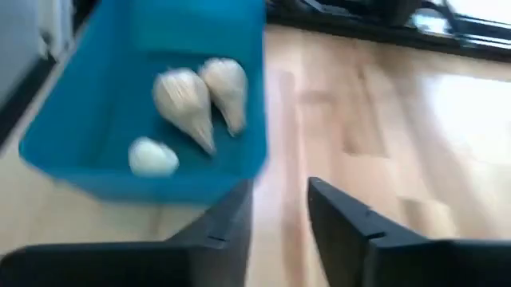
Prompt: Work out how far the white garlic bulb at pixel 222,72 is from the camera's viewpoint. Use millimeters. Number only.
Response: 219

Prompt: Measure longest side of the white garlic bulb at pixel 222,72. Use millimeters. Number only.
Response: 60

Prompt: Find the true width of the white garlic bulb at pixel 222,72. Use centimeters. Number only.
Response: 3

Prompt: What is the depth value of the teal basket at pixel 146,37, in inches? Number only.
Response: 10

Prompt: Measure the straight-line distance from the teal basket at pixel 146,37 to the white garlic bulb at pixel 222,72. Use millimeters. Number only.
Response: 96

